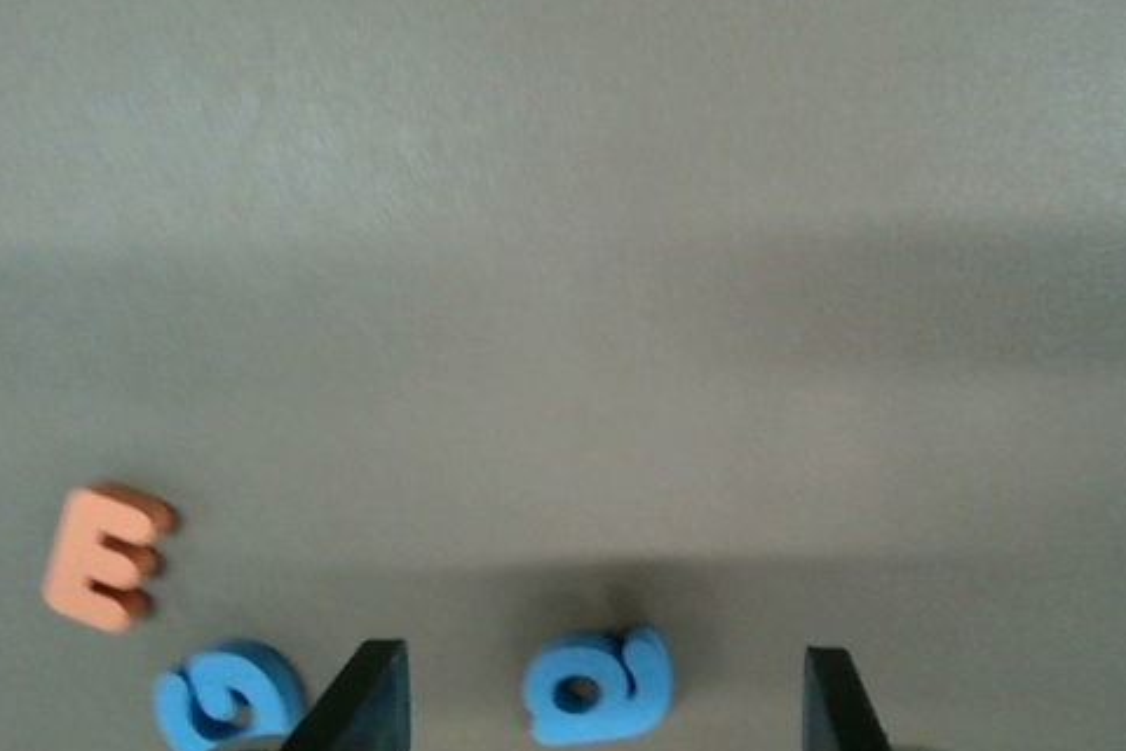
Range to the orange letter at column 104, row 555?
Maybe 20.7 centimetres.
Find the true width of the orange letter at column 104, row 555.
Looks like 2.3 centimetres.
